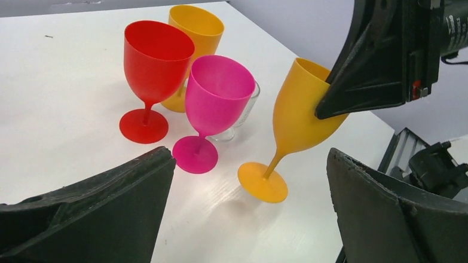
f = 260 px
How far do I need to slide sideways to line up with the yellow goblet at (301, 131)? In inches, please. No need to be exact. right by 2 in
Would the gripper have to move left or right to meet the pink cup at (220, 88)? left
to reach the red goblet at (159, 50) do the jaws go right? no
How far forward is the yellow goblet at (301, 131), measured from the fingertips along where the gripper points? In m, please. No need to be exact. about 0.09 m
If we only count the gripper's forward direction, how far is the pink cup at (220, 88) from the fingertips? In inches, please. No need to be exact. about 7 in
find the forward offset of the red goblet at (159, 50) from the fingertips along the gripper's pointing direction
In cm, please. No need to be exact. about 22 cm
